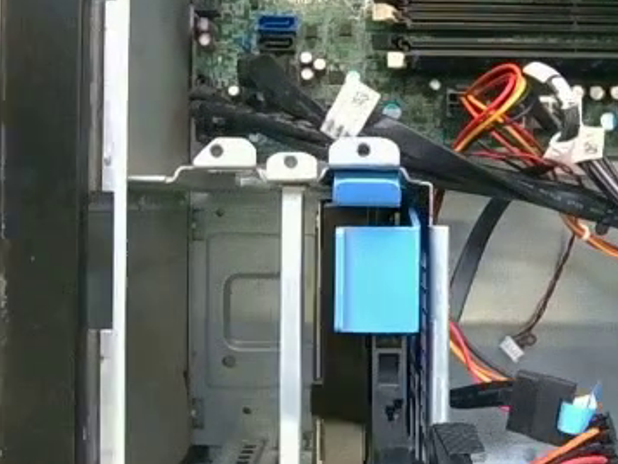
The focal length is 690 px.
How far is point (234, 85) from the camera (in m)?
0.305
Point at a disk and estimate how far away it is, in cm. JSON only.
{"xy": [371, 286], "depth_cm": 16.9}
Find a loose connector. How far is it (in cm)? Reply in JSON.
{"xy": [535, 412], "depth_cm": 15.5}
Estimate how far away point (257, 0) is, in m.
0.309
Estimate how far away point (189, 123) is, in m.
0.306
